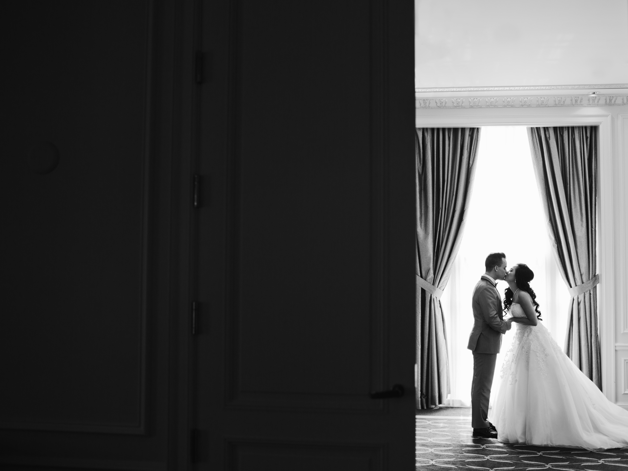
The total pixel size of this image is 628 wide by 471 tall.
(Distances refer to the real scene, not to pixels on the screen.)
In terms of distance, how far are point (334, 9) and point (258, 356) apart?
1265mm

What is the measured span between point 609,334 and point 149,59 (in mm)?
5301

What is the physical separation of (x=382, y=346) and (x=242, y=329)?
491 millimetres

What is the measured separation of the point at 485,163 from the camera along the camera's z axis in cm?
608

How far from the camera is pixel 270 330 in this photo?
6.42 feet

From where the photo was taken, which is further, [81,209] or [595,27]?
[595,27]

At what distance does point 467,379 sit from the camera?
5.94 m

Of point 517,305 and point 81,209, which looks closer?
point 81,209

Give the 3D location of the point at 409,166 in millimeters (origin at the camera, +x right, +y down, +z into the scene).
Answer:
(329, -236, 1917)

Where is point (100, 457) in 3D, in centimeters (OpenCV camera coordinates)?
(-76, 79, 201)

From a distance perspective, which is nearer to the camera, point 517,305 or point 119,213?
point 119,213

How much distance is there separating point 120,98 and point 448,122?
4.48 metres

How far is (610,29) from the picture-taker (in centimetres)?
434

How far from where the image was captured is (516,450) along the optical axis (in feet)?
14.3

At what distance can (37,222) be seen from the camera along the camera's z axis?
2.11 meters

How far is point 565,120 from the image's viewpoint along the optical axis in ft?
19.0

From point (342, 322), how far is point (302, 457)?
478 millimetres

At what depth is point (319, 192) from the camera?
1.96 m

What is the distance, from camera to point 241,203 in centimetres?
200

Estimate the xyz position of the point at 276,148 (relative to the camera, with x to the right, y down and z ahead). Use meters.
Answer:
(-0.13, -0.31, 1.99)

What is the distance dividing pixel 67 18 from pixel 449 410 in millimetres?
5100
